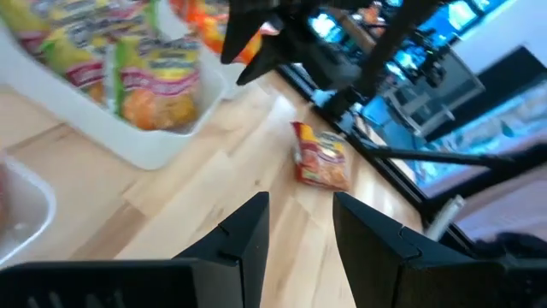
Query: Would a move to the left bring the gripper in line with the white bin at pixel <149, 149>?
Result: Yes.
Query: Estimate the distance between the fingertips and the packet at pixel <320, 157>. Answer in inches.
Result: About 15.0 inches.
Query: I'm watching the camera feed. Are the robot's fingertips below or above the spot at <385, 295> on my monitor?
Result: In the frame, the robot's fingertips are above the spot at <385, 295>.
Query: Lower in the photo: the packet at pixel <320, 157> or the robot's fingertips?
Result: The robot's fingertips are lower in the photo.
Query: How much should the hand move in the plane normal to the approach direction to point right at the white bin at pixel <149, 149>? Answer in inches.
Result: The gripper should go 5.4 inches to the left and 1.3 inches down.
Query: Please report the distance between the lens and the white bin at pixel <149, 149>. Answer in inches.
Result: Somewhere near 10.9 inches.
